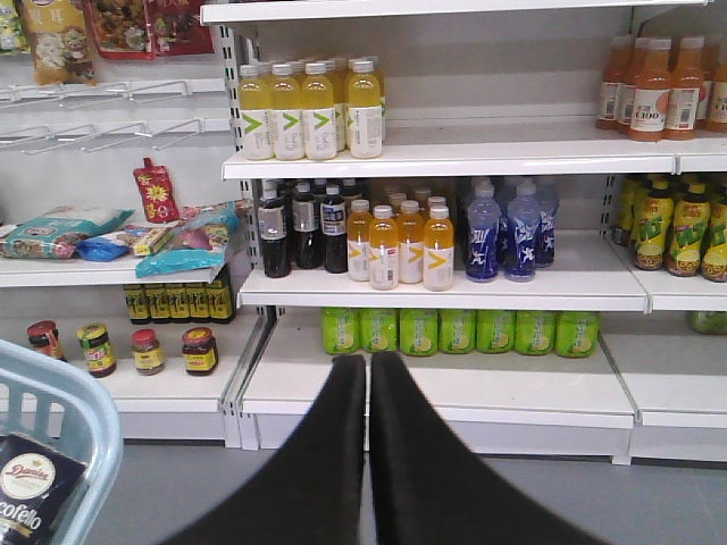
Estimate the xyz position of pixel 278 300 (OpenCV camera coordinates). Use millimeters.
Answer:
(-192, 106, 1302)

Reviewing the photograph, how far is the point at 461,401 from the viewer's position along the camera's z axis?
130.7 centimetres

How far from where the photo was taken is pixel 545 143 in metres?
1.217

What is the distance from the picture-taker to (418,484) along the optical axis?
0.234ft

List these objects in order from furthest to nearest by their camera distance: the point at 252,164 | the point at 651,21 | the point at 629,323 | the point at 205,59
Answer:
the point at 629,323 > the point at 205,59 > the point at 651,21 > the point at 252,164

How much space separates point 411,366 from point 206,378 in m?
0.522

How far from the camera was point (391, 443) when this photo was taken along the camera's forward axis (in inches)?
3.29

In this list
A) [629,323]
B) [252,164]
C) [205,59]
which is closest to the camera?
[252,164]

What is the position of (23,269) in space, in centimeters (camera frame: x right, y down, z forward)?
(-80.0, 3.6, 134.2)

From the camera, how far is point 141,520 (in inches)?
49.08

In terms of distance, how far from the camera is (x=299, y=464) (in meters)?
0.076

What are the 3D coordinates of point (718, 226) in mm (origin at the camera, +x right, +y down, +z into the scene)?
(753, -59, 1196)

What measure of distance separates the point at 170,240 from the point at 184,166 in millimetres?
250

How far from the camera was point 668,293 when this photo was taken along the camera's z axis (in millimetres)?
1200

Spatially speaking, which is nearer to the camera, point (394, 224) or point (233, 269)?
point (394, 224)

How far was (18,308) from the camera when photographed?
1.735m

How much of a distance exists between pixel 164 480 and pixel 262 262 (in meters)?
0.568

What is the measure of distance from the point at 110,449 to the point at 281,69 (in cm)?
92.7

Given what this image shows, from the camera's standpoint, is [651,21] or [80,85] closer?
[651,21]

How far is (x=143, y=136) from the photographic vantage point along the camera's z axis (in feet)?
4.892

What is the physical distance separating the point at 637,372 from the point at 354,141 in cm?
88.4

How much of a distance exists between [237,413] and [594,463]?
853mm
